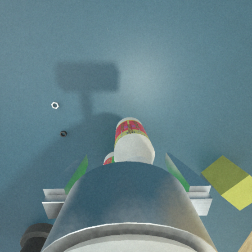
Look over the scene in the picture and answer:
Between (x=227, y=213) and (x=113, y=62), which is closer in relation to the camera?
(x=113, y=62)

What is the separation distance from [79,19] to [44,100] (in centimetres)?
12.2

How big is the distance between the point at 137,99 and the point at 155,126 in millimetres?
57

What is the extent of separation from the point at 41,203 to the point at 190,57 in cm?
39.0

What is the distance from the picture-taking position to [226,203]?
288 millimetres

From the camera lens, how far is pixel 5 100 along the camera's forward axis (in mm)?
188

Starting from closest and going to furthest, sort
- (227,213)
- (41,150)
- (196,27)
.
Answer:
(196,27), (41,150), (227,213)

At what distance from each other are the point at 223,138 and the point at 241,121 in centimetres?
4.1

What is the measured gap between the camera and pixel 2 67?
0.173 m

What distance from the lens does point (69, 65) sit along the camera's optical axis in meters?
0.176

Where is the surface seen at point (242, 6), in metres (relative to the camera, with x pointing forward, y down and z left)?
(0.161, -0.156, -0.152)

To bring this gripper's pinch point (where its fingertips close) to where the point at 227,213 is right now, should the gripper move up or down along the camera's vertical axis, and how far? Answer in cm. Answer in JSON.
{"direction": "down", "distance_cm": 17.7}

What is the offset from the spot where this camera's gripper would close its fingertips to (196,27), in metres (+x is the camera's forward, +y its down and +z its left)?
(0.035, -0.167, -0.095)

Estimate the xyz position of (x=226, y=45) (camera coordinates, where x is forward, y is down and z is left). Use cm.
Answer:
(17.6, -11.5, -14.3)

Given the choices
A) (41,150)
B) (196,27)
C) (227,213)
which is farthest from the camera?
(227,213)

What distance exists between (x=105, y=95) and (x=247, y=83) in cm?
22.5

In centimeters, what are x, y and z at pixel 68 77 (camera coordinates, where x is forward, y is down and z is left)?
(18.1, -7.1, 8.5)

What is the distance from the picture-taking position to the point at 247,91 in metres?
0.200

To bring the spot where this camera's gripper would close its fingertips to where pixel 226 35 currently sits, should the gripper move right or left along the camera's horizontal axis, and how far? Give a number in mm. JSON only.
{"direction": "right", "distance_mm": 139}

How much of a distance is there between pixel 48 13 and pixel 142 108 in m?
0.174

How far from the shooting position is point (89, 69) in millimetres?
179

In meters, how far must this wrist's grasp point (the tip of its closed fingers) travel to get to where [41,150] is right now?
0.176

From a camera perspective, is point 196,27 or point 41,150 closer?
point 196,27

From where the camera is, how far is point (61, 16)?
15.7cm

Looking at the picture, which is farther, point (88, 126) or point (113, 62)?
point (88, 126)

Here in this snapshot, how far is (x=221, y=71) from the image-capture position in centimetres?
18.8

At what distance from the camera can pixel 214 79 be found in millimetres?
191
